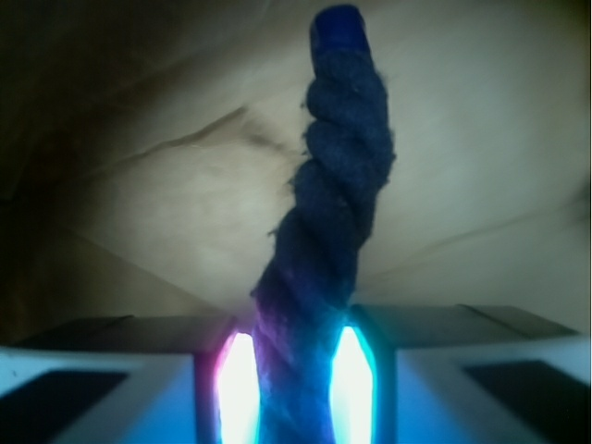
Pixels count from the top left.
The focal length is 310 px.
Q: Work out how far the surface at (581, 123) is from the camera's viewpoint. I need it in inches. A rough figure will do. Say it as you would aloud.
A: Four inches
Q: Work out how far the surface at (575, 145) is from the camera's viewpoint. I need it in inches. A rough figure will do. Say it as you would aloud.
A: Four inches
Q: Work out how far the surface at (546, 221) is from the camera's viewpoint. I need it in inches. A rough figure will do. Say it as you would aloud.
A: Four inches
